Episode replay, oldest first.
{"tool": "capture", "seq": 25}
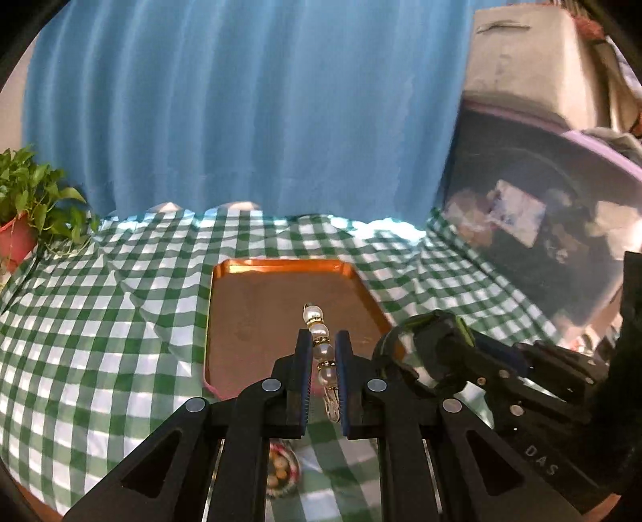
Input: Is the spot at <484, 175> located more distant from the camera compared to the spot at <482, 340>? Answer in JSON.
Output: {"answer": true}
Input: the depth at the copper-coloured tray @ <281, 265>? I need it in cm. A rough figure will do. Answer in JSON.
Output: {"answer_cm": 44}
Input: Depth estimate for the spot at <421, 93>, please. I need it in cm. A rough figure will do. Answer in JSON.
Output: {"answer_cm": 46}
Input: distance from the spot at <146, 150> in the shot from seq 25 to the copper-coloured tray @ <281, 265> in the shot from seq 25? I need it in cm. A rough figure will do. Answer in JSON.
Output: {"answer_cm": 44}
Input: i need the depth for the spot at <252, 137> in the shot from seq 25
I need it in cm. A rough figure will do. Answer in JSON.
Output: {"answer_cm": 50}
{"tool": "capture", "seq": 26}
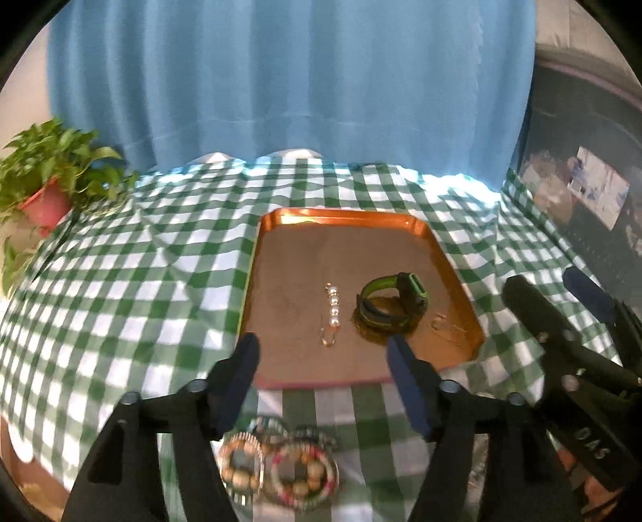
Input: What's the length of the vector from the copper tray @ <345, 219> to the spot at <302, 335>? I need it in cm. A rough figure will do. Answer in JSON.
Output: {"answer_cm": 20}
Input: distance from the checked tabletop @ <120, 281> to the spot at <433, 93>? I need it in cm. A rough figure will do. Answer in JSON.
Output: {"answer_cm": 62}
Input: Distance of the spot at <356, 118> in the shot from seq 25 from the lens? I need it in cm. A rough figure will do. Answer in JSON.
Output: {"answer_cm": 47}
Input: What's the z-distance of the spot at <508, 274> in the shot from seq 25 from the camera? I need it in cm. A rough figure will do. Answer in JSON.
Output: {"answer_cm": 48}
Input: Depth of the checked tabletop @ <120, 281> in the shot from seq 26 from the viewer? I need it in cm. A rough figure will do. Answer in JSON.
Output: {"answer_cm": 26}
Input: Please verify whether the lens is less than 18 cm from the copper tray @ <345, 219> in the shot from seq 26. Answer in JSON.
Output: {"answer": false}
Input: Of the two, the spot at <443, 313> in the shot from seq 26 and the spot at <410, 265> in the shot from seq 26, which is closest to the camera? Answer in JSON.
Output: {"answer": "spot at <443, 313> in the shot from seq 26"}
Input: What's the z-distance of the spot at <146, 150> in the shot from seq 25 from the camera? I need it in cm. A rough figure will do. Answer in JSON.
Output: {"answer_cm": 42}
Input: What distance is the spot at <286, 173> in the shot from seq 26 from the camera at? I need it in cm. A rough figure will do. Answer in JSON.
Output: {"answer_cm": 49}
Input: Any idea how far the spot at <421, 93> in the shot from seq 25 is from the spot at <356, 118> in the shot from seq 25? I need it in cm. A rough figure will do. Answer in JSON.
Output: {"answer_cm": 20}
